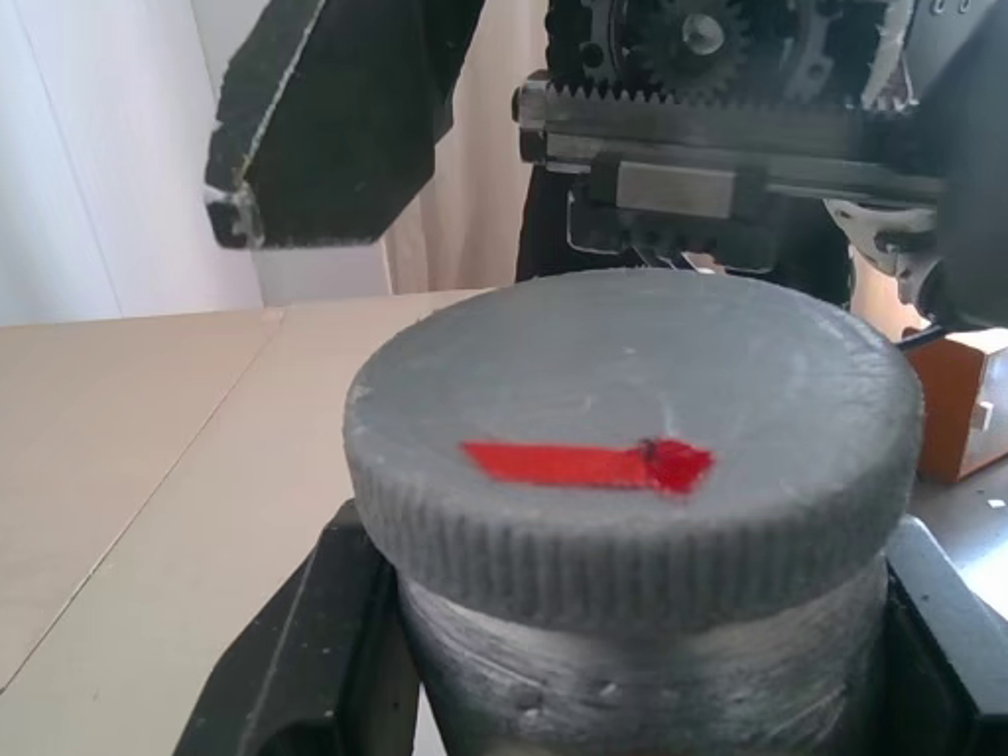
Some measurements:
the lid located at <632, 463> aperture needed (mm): 44
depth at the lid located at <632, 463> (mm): 58
